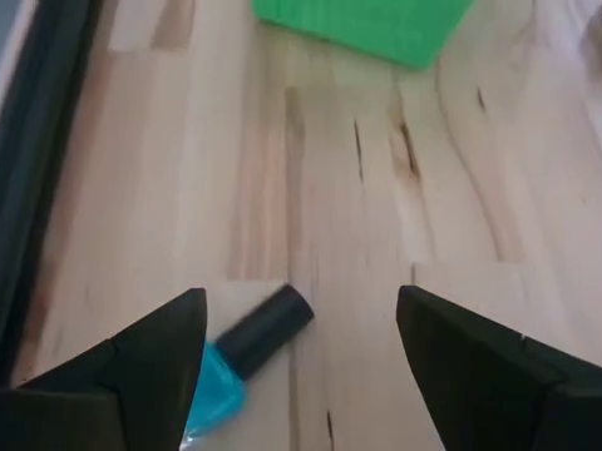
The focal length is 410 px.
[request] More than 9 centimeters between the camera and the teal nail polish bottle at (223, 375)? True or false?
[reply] True.
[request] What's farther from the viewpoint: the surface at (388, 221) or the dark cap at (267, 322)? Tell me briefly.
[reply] The surface at (388, 221).
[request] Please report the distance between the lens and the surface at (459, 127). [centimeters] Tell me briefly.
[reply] About 17.8 centimeters from the camera.
